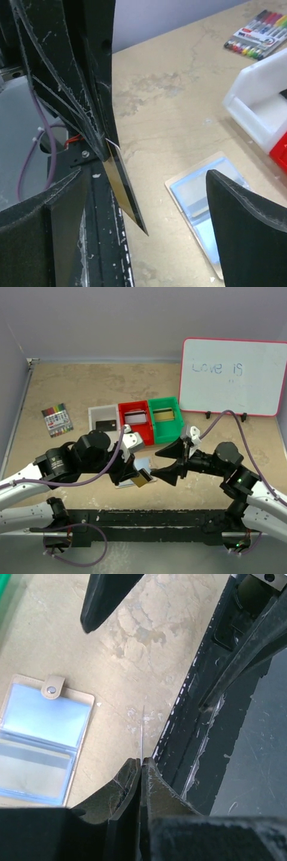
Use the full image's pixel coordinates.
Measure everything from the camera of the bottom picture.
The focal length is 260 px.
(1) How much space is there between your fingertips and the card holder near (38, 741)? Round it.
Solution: 22 centimetres.
